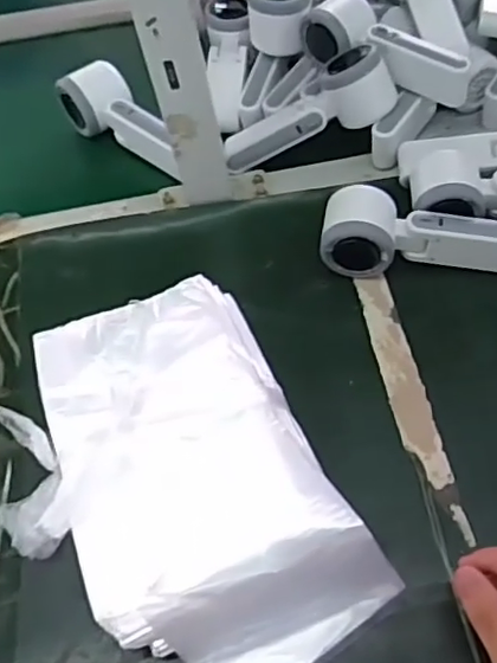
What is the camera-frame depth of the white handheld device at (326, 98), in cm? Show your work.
Edge pixels: (225, 155), (389, 73)
True span across the line of sight ≈ 16.4 cm
Apparent span = √((389 - 225)² + (155 - 73)²) = 183 px
Focal length ≈ 690 px
Distance from the camera = focal length × true span / apparent span = 690 × 16.4 / 183 = 61.8 cm
